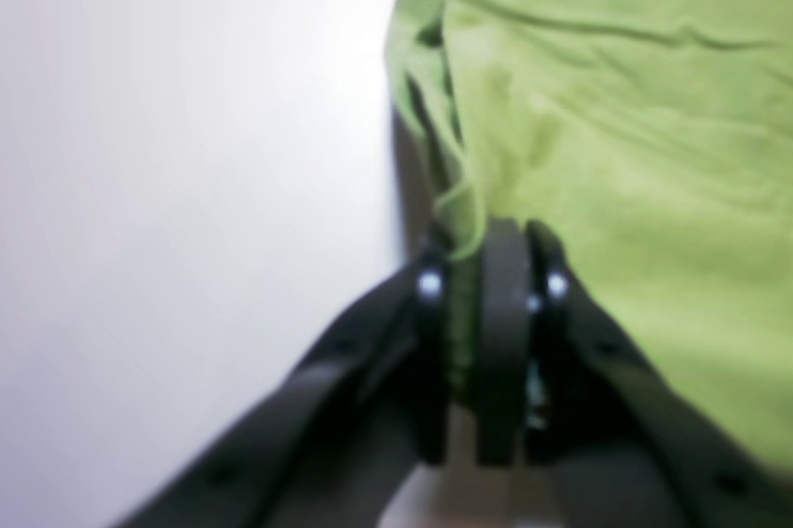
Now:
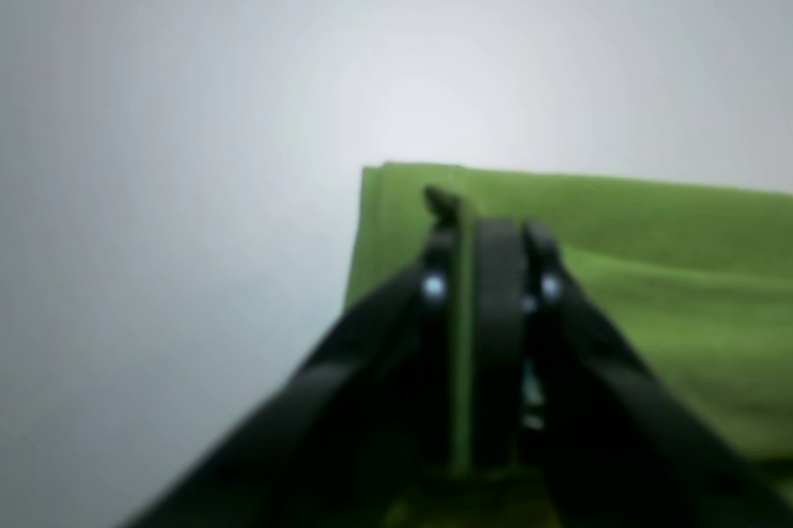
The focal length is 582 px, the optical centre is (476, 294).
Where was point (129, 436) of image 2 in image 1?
[238, 117]
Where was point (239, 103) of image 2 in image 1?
out of view
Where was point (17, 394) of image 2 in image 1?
[141, 86]
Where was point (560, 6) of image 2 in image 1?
out of view
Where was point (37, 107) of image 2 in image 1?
out of view
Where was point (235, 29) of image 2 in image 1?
out of view
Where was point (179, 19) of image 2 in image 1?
out of view
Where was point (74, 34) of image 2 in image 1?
out of view
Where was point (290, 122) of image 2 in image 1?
out of view
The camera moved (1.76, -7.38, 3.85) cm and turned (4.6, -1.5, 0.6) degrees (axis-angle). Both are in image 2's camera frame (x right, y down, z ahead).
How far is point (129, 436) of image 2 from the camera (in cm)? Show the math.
In image 1: (238, 117)
Lens distortion: small
With the camera's turn undone = (238, 117) rotated by (-4.6, 1.5, -0.6) degrees = (259, 171)
Shift in y = 171 - 436 = -265 px
Pixels from centre = 171 - 294 = -123 px
Depth = (focal length * move down - pixels from centre * move ahead) / shift = (582 * (-7.38) - (-123) * 3.85) / (-265) = (-4295.16 - (-473.55)) / (-265) = -3821.61 / (-265) = 14.4 cm
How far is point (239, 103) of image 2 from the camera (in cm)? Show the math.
In image 1: out of view, so can't triangulate
Depth by eye ~ 16.9 cm
